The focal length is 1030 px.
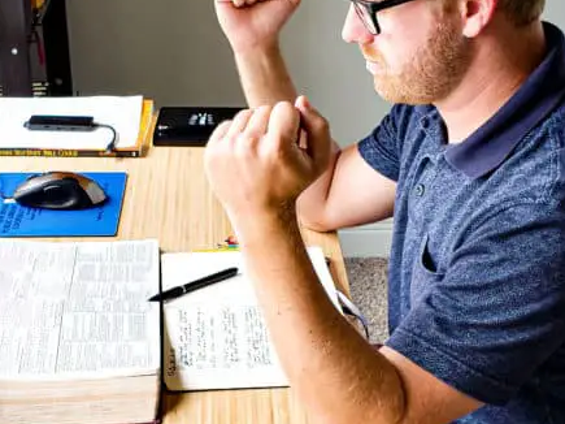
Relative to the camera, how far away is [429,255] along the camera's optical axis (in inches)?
48.1

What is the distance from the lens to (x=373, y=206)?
148cm

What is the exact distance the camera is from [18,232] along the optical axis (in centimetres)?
140

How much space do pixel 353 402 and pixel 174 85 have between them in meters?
1.84

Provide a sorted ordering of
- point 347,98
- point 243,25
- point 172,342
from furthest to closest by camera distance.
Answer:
point 347,98 → point 243,25 → point 172,342

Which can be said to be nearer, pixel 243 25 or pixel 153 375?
pixel 153 375

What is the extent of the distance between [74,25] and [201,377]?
1.67m

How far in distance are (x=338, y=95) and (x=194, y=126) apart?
3.57 ft

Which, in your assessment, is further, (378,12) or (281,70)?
(281,70)

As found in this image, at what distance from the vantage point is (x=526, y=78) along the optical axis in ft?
3.78

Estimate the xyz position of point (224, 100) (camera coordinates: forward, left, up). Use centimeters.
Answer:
(274, 16, 30)

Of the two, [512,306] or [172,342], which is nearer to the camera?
[512,306]

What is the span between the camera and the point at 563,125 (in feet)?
3.60

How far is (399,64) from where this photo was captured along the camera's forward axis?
1150mm

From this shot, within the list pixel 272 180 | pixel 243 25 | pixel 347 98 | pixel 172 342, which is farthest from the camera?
pixel 347 98

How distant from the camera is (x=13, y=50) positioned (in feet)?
6.69

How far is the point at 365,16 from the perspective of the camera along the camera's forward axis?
1.14m

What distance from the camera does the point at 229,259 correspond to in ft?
4.45

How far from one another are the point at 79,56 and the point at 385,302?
104cm

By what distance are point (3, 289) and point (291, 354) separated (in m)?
0.41

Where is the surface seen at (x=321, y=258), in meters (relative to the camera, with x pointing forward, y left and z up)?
(1.38, -0.05, -0.06)

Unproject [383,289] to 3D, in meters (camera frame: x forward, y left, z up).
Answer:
(2.84, -0.27, -0.21)

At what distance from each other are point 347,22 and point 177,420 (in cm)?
49
